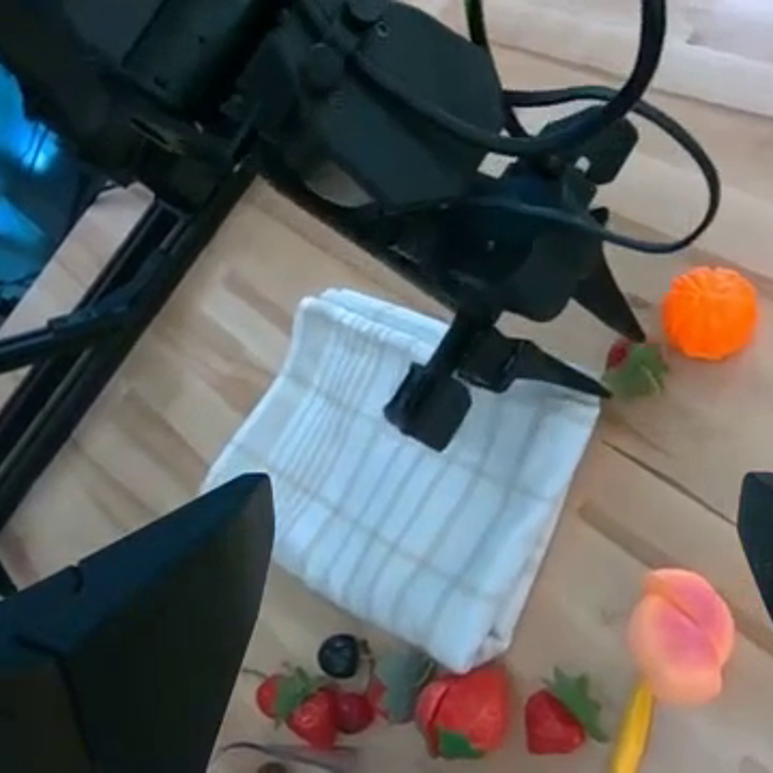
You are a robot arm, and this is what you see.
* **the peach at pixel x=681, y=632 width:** 1.8 in
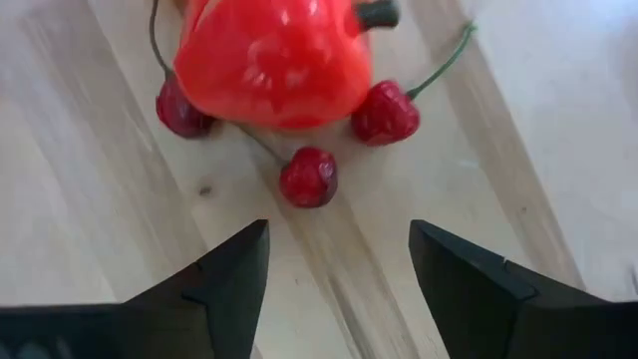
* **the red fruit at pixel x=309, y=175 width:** 0.8 in
